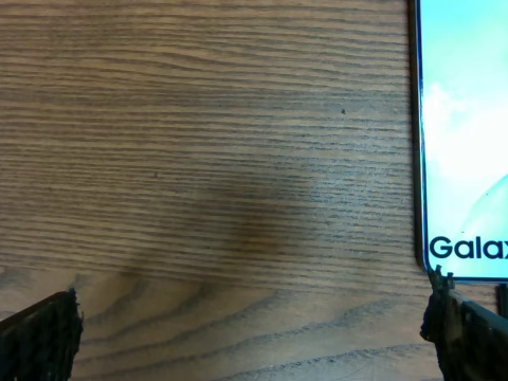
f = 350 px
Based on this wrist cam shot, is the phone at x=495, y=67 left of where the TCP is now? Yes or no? No.
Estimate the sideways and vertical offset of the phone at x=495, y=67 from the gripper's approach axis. The gripper should go 10.7 cm to the right and 5.6 cm up.
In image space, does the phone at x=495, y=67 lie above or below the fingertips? The phone at x=495, y=67 appears above the fingertips in the photo.
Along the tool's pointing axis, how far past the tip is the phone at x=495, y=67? Roughly 8.1 cm ahead of the tips.
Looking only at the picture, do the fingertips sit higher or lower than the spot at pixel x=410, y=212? The fingertips are lower in the picture.
